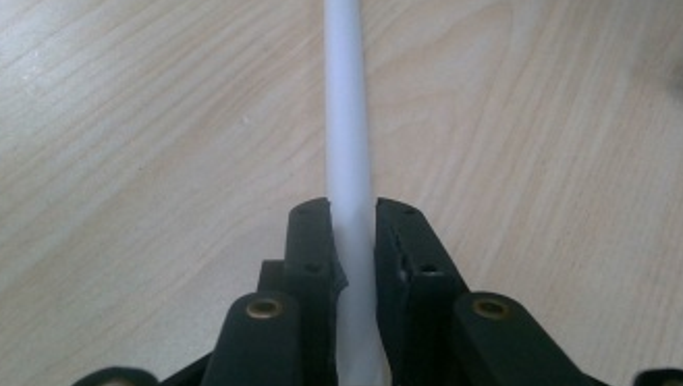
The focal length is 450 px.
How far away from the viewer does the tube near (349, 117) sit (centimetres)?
13.3 cm

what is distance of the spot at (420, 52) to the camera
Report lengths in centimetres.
15.7 cm

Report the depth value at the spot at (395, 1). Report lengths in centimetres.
17.0 cm

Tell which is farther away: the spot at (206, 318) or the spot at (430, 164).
The spot at (430, 164)

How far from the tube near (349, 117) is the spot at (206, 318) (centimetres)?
6.9 cm

